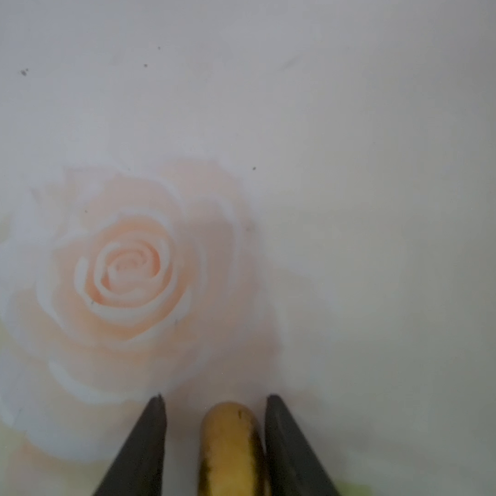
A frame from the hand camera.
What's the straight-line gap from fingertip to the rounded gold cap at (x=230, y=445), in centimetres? ~1.3 centimetres.
